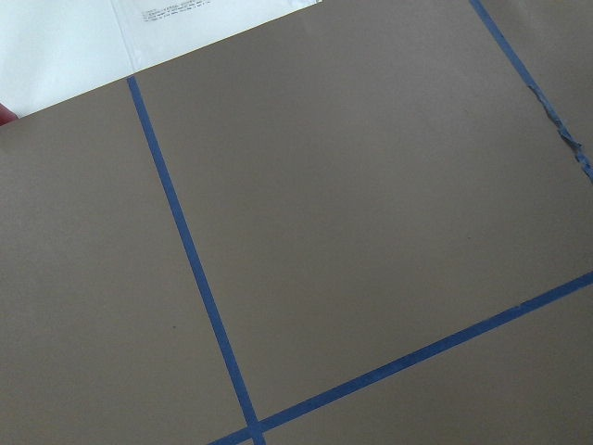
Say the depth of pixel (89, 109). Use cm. 48.7cm
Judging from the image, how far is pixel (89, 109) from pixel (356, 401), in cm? 42.0cm
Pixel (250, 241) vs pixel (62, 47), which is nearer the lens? Pixel (250, 241)
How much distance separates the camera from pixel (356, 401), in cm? 38.7cm
